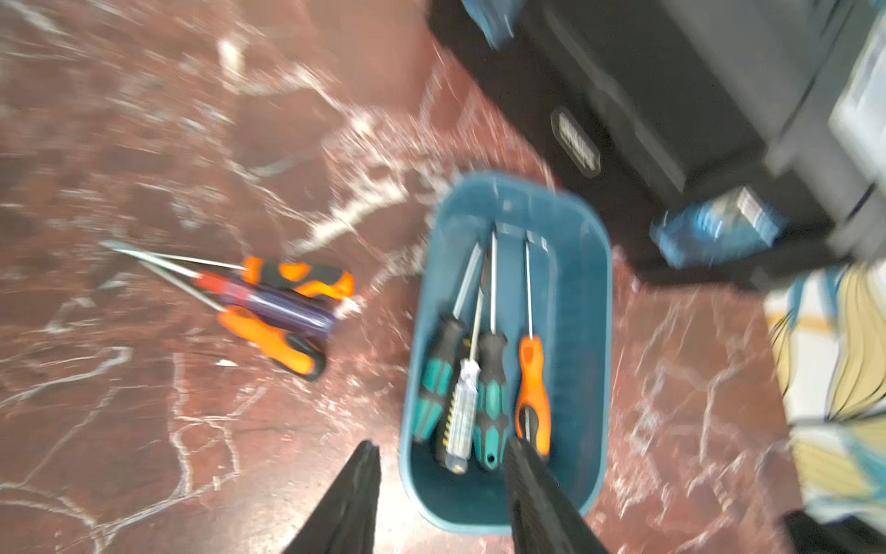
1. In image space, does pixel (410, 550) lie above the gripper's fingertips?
No.
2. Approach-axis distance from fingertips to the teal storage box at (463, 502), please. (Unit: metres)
About 0.072 m, forward only.
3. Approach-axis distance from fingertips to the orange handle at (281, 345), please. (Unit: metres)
About 0.122 m, forward only.
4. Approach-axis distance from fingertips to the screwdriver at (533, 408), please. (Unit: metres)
About 0.132 m, forward only.
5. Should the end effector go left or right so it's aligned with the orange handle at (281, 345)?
Confirmed: left.
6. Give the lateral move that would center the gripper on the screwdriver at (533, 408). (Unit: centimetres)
My estimate is 8.1 cm to the right.
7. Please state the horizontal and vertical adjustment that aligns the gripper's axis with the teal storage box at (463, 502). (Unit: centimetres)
You'd move 1.6 cm to the right and 15.7 cm down.
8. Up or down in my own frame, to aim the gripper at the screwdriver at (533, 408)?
To aim directly at the screwdriver at (533, 408), the end effector must shift, in its own frame, down.
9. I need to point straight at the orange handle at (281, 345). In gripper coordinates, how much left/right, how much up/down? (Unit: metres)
In the tool frame, pointing the fingers straight at the orange handle at (281, 345) calls for a shift of 0.119 m to the left and 0.059 m down.
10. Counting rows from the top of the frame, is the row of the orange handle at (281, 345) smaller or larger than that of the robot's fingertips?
The row number is smaller for the orange handle at (281, 345).
